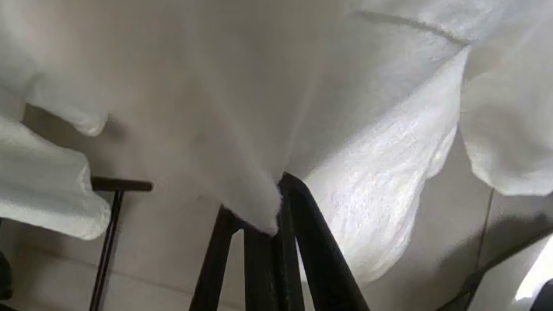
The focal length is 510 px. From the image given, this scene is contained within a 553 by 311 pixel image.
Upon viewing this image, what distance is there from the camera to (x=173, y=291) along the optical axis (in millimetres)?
1179

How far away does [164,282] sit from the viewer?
46.70 inches

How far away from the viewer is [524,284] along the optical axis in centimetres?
85.8

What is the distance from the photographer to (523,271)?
34.17 inches

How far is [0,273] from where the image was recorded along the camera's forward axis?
0.705m

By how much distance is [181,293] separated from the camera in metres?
1.166

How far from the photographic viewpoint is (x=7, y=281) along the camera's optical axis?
71.9 cm

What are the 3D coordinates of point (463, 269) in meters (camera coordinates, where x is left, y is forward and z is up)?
(-0.380, 1.078, -0.237)

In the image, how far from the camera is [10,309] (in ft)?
3.915
